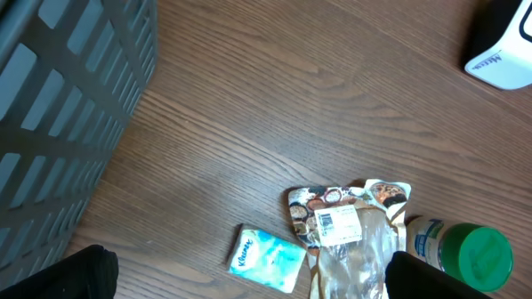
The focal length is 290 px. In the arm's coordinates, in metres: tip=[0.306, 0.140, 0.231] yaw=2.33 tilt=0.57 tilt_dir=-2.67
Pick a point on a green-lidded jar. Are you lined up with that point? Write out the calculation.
Green-lidded jar: pixel (465, 248)
Going straight down, the gripper lands at: (209, 207)
Gap right in the picture ≈ 0.251 m
Gap up in the picture ≈ -0.037 m
Picture right, in the arm's axes = (cos(yaw), sin(yaw)) = (cos(2.33), sin(2.33)) = (-0.688, 0.725)
Picture up, in the arm's axes = (-sin(yaw), cos(yaw)) = (-0.725, -0.688)
Move = gap right * picture right + gap up * picture up = 0.251 * (-0.688, 0.725) + (-0.037) * (-0.725, -0.688) = (-0.146, 0.207) m
Goal = tip + move = (0.306, 0.140) + (-0.146, 0.207) = (0.160, 0.347) m
Length of the move = sqrt((-0.146)^2 + 0.207^2) = 0.253 m
Lined up (within 0.02 m)? 0.253 >= 0.02, so no
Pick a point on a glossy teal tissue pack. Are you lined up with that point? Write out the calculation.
Glossy teal tissue pack: pixel (266, 258)
Going straight down, the gripper lands at: (209, 207)
Gap right in the picture ≈ 0.059 m
Gap up in the picture ≈ -0.052 m
Picture right, in the arm's axes = (cos(yaw), sin(yaw)) = (cos(2.33), sin(2.33)) = (-0.688, 0.725)
Picture up, in the arm's axes = (-sin(yaw), cos(yaw)) = (-0.725, -0.688)
Move = gap right * picture right + gap up * picture up = 0.059 * (-0.688, 0.725) + (-0.052) * (-0.725, -0.688) = (-0.003, 0.079) m
Goal = tip + move = (0.306, 0.140) + (-0.003, 0.079) = (0.303, 0.219) m
Length of the move = sqrt((-0.003)^2 + 0.079^2) = 0.079 m
Lined up (within 0.02 m)? 0.079 >= 0.02, so no
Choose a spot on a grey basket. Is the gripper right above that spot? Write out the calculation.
Grey basket: pixel (60, 53)
Going straight down, the gripper lands at: (209, 207)
Gap right in the picture ≈ -0.076 m
Gap up in the picture ≈ 0.082 m
Picture right, in the arm's axes = (cos(yaw), sin(yaw)) = (cos(2.33), sin(2.33)) = (-0.688, 0.725)
Picture up, in the arm's axes = (-sin(yaw), cos(yaw)) = (-0.725, -0.688)
Move = gap right * picture right + gap up * picture up = -0.076 * (-0.688, 0.725) + 0.082 * (-0.725, -0.688) = (-0.007, -0.112) m
Goal = tip + move = (0.306, 0.140) + (-0.007, -0.112) = (0.299, 0.028) m
Length of the move = sqrt((-0.007)^2 + (-0.112)^2) = 0.112 m
Lined up (within 0.02 m)? 0.112 >= 0.02, so no
